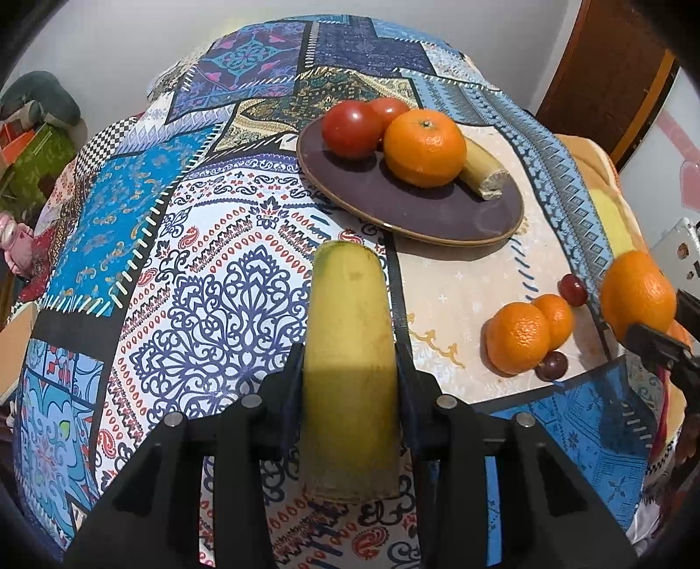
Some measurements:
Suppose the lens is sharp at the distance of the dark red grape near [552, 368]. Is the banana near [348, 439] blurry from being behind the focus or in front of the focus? in front of the focus
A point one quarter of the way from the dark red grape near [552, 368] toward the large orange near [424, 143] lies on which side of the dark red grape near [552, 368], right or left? left
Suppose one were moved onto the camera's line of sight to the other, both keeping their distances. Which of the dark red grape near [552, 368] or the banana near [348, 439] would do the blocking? the banana
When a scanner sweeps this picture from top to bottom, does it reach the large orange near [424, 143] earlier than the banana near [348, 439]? yes
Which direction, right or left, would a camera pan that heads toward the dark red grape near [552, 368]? right
